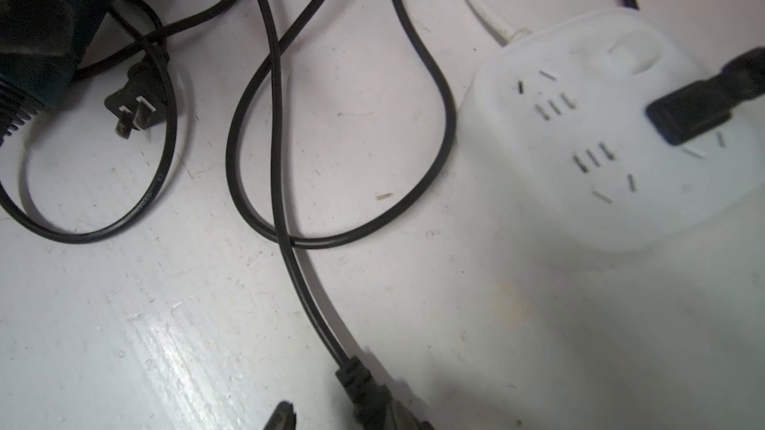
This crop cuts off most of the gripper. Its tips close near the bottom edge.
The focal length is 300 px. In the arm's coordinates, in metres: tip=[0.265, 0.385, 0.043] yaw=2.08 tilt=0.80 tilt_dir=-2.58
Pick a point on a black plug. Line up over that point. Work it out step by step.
Black plug: at (361, 392)
Where the gripper would land: (345, 403)
Offset right in the picture ≈ 0.007 m
Offset up in the picture ≈ 0.006 m
Picture right, in the arm's axes = (cos(yaw), sin(yaw)) = (cos(2.08), sin(2.08)) = (-0.487, 0.873)
Picture up, in the arm's axes = (-sin(yaw), cos(yaw)) = (-0.873, -0.487)
Move = offset right · picture right + offset up · picture up = 0.007 · (-0.487, 0.873) + 0.006 · (-0.873, -0.487) = (-0.009, 0.003) m
New position = tip + move = (0.265, 0.385) + (-0.009, 0.003) = (0.256, 0.388) m
Length of the move = √((-0.009)² + 0.003²) = 0.009 m
Lined up before moving (within 0.02 m)? 0.009 < 0.02, so yes
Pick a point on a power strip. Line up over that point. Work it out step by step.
Power strip: at (583, 207)
Where the gripper would land: (345, 403)
Offset right in the picture ≈ 0.090 m
Offset up in the picture ≈ 0.068 m
Picture right, in the arm's axes = (cos(yaw), sin(yaw)) = (cos(2.08), sin(2.08)) = (-0.487, 0.873)
Picture up, in the arm's axes = (-sin(yaw), cos(yaw)) = (-0.873, -0.487)
Move = offset right · picture right + offset up · picture up = 0.090 · (-0.487, 0.873) + 0.068 · (-0.873, -0.487) = (-0.103, 0.045) m
New position = tip + move = (0.265, 0.385) + (-0.103, 0.045) = (0.162, 0.430) m
Length of the move = √((-0.103)² + 0.045²) = 0.112 m
Lined up before moving (within 0.02 m)? 0.112 ≥ 0.02, so no
